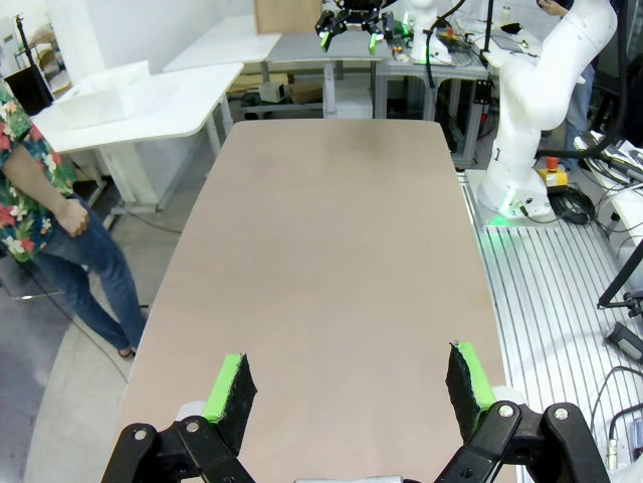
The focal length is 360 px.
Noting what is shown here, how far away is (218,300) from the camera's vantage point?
62.0 cm

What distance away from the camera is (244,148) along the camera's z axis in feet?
3.079

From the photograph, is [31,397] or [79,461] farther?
[31,397]

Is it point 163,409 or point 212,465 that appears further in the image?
point 163,409

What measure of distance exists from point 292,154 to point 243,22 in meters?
2.251

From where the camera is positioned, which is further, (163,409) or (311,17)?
(311,17)

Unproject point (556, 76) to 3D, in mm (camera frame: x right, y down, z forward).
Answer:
(492, -361, 595)

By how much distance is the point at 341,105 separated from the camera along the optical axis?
6.243 feet

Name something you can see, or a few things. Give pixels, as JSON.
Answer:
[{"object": "basket", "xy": [109, 86]}]

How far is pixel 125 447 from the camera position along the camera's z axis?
0.250 ft

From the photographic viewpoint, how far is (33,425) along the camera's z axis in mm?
1258

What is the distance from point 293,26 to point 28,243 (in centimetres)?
196.8

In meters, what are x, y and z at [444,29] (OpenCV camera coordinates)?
(0.842, -1.510, 2.102)

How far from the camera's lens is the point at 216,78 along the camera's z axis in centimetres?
134.7

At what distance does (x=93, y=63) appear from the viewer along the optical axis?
1485 millimetres

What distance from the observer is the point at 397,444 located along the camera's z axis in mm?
443

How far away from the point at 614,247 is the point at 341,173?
0.818 metres

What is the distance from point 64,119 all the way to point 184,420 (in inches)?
61.80
